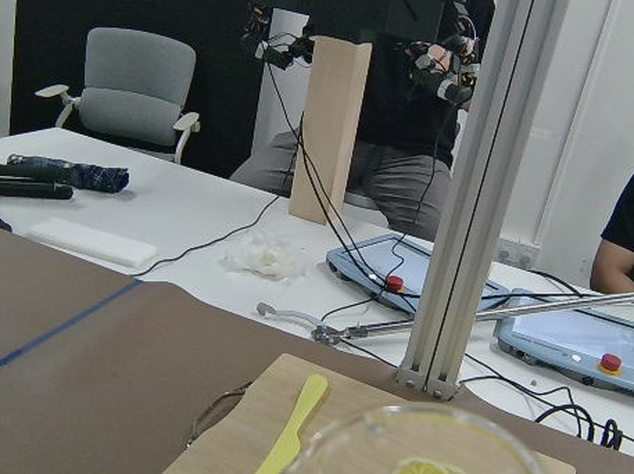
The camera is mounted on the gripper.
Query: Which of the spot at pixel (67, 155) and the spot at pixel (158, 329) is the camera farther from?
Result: the spot at pixel (67, 155)
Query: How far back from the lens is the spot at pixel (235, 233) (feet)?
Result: 4.3 feet
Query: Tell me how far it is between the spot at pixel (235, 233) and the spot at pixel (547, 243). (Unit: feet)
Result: 5.4 feet
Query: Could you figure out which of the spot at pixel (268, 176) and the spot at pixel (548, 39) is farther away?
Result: the spot at pixel (268, 176)
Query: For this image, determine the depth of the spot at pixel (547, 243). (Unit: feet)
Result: 8.3 feet
